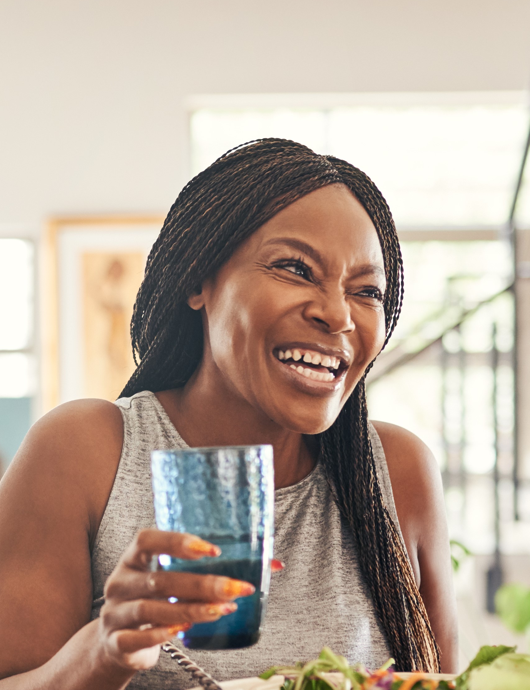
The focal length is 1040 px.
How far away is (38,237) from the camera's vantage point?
231 inches

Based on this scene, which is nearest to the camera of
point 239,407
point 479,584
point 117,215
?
point 239,407

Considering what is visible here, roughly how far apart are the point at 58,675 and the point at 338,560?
0.45 metres

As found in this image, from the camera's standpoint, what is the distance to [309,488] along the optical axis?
136cm

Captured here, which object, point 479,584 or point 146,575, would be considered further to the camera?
point 479,584

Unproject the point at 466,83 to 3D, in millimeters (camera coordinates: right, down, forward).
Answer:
(1109, -1438, 5759)

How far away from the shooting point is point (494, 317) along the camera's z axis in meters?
5.29

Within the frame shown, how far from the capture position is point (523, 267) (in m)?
5.71

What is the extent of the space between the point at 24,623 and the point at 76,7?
17.6 ft

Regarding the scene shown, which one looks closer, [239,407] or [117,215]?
[239,407]

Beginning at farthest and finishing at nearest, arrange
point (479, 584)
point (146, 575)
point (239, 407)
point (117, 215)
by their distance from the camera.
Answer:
point (117, 215)
point (479, 584)
point (239, 407)
point (146, 575)

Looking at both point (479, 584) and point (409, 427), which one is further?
point (409, 427)

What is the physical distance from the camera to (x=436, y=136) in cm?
594

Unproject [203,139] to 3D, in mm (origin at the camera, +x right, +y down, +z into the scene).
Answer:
(-346, -1163, 5986)

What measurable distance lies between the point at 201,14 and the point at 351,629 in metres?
5.15

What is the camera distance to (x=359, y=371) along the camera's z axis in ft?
4.22

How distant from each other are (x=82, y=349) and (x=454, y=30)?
270cm

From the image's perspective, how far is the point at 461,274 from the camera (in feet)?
18.9

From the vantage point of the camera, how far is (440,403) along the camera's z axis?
200 inches

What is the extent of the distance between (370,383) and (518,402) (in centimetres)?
91

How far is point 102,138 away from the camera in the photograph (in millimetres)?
5819

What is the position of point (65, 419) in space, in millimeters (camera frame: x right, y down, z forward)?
(-238, 90, 1253)

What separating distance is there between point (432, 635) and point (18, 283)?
495cm
